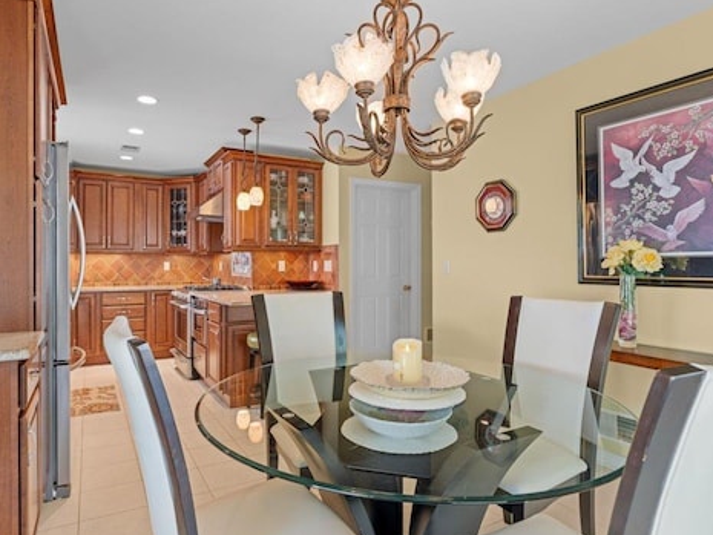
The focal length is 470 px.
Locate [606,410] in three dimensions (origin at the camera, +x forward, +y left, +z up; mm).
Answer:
(1648, -848, -487)

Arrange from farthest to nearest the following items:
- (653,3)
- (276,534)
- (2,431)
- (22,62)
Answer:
(653,3) > (22,62) > (2,431) > (276,534)

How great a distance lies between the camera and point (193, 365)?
15.3 feet

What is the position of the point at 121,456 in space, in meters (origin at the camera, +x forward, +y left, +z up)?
(2.80, 1.45, -1.16)

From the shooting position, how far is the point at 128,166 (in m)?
5.62

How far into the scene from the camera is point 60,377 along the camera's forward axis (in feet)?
7.60

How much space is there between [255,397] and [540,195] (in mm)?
2348

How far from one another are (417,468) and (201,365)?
145 inches

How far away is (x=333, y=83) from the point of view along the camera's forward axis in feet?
5.98

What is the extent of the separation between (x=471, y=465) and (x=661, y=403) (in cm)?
56

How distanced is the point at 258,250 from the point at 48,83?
2680 millimetres

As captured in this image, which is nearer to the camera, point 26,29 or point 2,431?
point 2,431

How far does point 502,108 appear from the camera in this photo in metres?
3.48

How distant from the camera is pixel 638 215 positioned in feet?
8.61

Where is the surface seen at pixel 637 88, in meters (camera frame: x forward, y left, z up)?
(2.66, -1.53, 0.98)

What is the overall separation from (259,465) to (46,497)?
70.5 inches

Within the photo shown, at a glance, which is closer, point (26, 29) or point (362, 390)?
point (362, 390)

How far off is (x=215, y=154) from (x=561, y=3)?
143 inches

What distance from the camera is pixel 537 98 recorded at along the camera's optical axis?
3.21 m

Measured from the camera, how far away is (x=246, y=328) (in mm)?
3849

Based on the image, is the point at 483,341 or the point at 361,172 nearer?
the point at 483,341

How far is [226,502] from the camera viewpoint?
52.8 inches

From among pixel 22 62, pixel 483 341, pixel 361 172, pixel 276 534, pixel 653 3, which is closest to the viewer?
pixel 276 534
